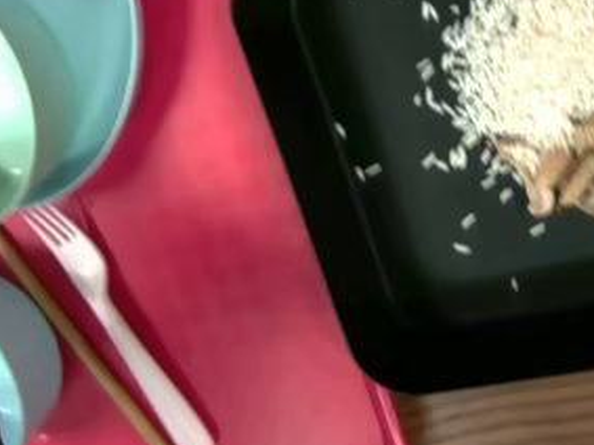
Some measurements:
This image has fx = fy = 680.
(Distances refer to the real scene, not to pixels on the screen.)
| dist point [78, 347] to point [189, 74] | 16.5 cm |
| more remote of point [189, 74] and point [78, 347] | Point [78, 347] |
| lens-to-point [305, 36] distance | 28.5 cm |
| point [580, 307] z distance from camera | 28.0 cm |
| viewer distance to point [45, 40] | 30.6 cm |
| farther from lens, point [353, 404] or point [542, 227] | Point [353, 404] |
